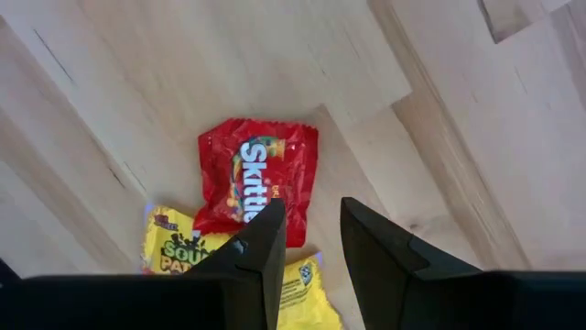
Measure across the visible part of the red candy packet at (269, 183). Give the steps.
Actual size ≈ 6.5 cm
Opposite edges: (202, 177), (311, 187)
Size in the image = √((311 - 202)² + (187 - 177)²) = 109 px
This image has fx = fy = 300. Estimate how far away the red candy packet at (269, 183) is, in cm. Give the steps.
Depth = focal length × actual size / size in the image = 300 × 6.5 / 109 = 17.9 cm
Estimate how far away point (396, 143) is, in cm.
16.8
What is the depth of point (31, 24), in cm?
17.1
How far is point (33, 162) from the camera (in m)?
0.200
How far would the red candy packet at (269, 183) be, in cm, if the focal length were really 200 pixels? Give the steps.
Depth = focal length × actual size / size in the image = 200 × 6.5 / 109 = 11.9 cm
